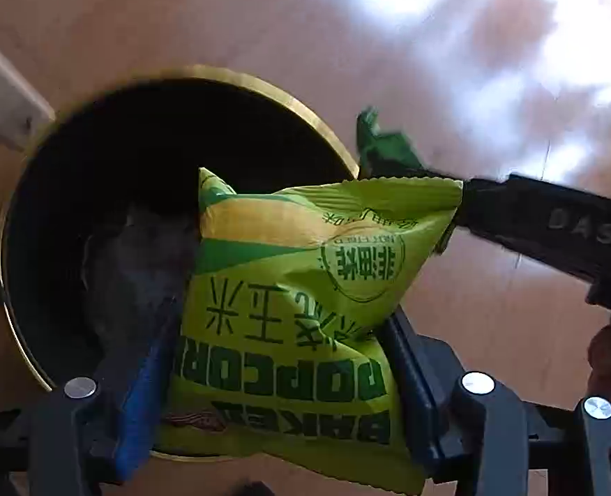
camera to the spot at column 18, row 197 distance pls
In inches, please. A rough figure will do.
8 inches
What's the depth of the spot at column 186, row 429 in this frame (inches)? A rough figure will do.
4 inches
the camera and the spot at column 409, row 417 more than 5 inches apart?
No
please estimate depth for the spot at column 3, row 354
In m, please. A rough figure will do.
0.38 metres
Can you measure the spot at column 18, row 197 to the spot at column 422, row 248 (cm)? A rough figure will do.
23 centimetres
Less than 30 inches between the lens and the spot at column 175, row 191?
Yes
